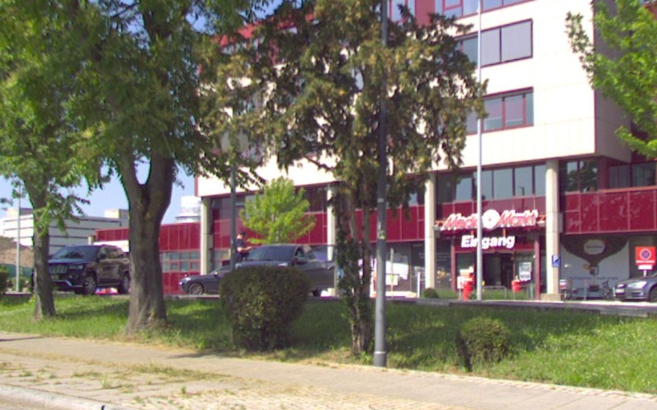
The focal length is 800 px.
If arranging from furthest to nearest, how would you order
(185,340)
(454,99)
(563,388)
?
(185,340)
(454,99)
(563,388)

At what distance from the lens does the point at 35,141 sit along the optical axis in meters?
16.1

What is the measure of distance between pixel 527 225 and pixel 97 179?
3329 centimetres

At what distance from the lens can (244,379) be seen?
9.22m

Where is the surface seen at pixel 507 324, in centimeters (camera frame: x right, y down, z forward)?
(276, 179, 1222)

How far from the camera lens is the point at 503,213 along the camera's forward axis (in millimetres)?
43712

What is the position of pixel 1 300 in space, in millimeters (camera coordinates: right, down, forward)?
(-9031, 2560, 21707)

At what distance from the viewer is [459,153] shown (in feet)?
35.8

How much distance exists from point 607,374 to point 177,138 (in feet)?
28.4

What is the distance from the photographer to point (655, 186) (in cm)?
4245

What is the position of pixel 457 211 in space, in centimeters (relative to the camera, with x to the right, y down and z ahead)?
(743, 40, 4604)

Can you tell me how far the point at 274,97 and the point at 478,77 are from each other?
8.91ft

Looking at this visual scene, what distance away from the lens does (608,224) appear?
132 feet

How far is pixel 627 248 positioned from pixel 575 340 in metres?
34.6

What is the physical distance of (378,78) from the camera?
29.7ft

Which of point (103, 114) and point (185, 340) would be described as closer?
point (185, 340)

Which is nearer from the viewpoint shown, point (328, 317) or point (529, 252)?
point (328, 317)

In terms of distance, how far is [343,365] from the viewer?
33.1ft

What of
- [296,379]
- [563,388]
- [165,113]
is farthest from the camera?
[165,113]

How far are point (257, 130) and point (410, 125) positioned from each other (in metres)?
1.92

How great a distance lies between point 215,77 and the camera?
37.9 feet

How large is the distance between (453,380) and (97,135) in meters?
6.90

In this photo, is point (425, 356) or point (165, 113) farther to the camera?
point (165, 113)
